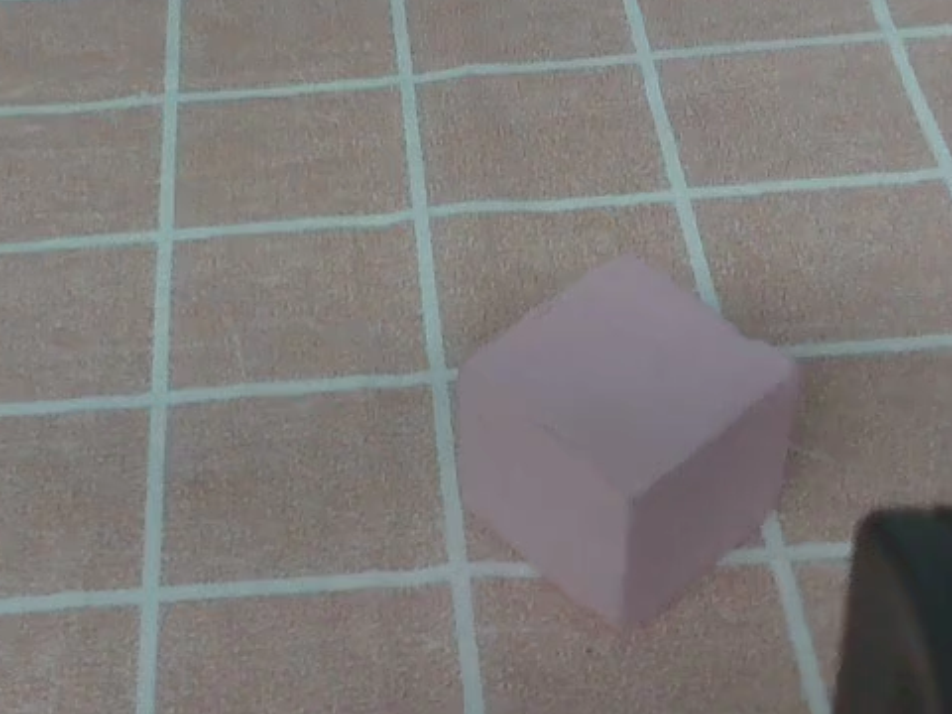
Operator: Could you tell me whether the pink cube would fit into a gap 0.1 m wide? Yes or no?
Robot: yes
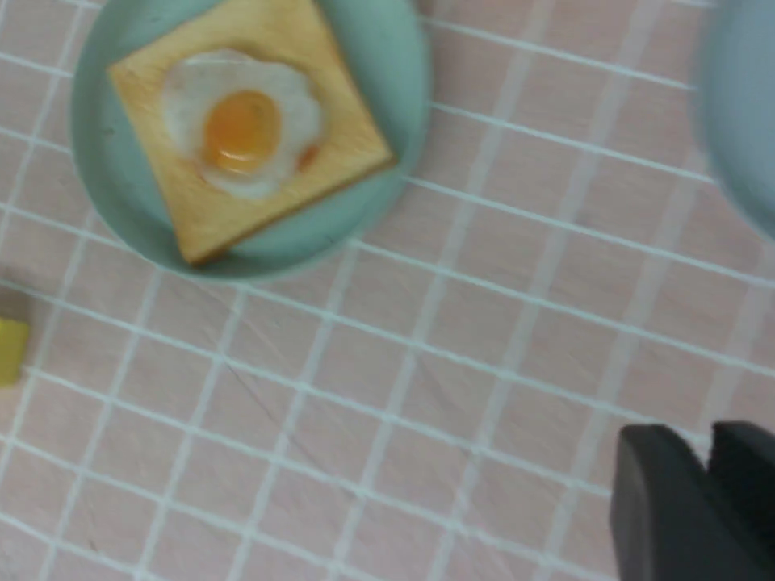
Operator: Could you tell me whether the egg near (241,111) would fit into a gap 0.2 m wide? Yes or no?
Robot: yes
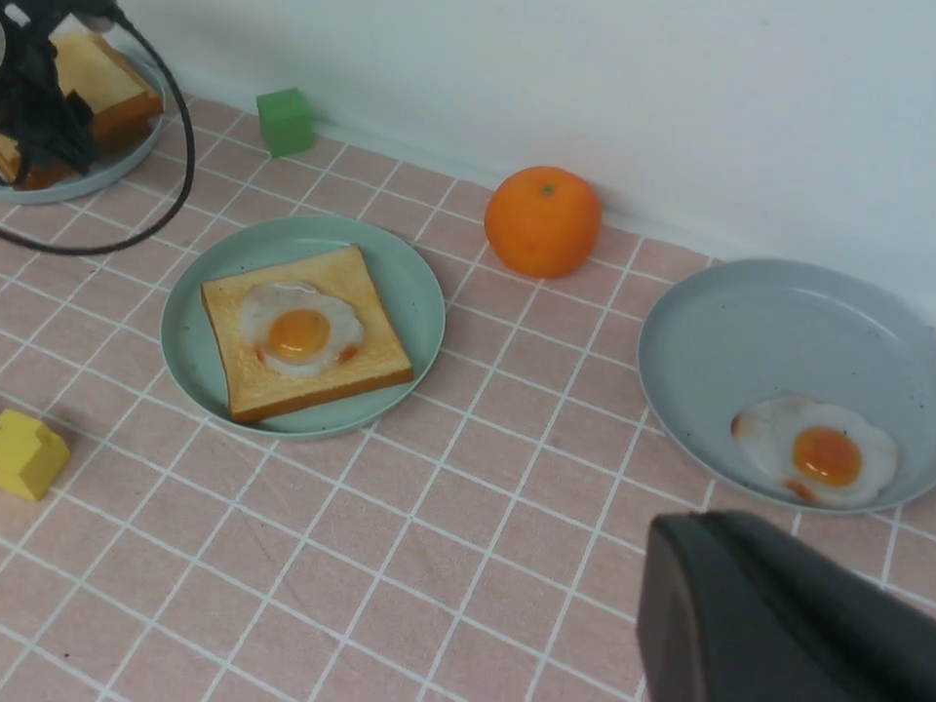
Operator: Could you tell me whether the green plate would fit into a gap 0.3 m wide? Yes or no?
Robot: yes
